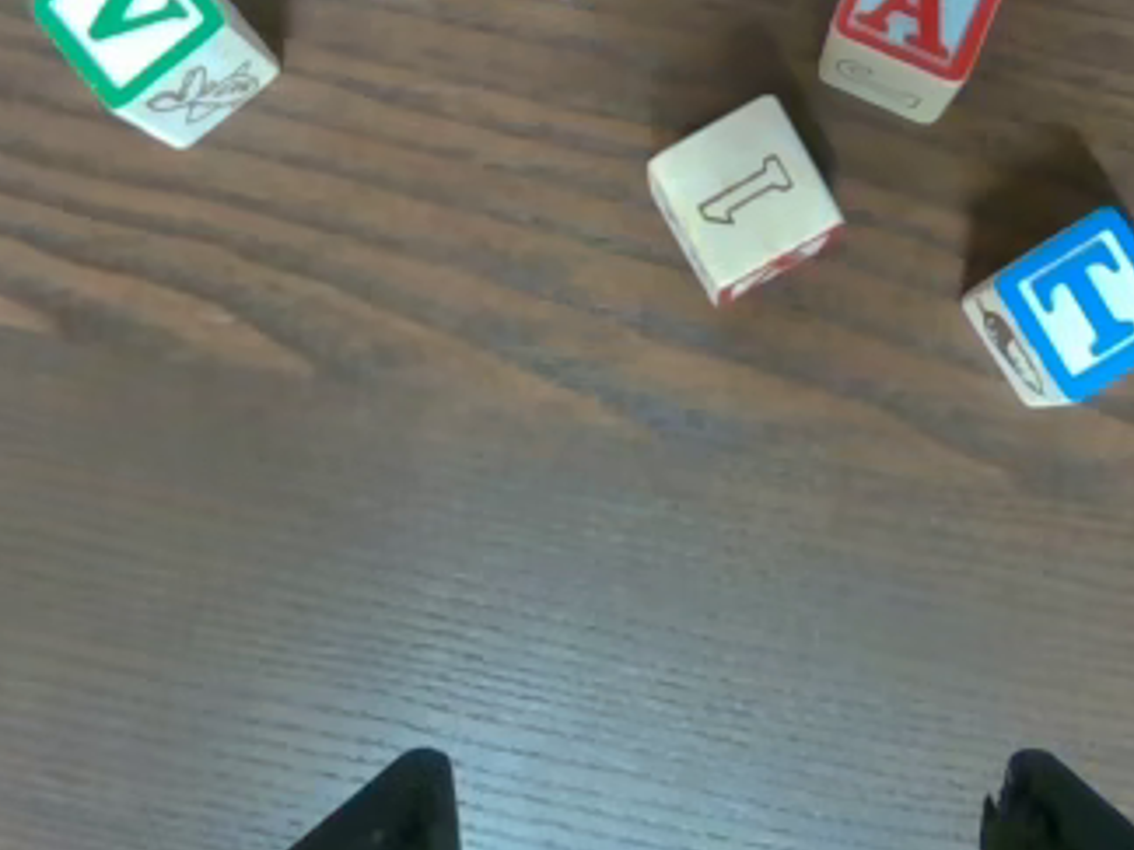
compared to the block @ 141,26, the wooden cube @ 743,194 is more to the right in this shot.
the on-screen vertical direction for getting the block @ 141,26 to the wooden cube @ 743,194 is down
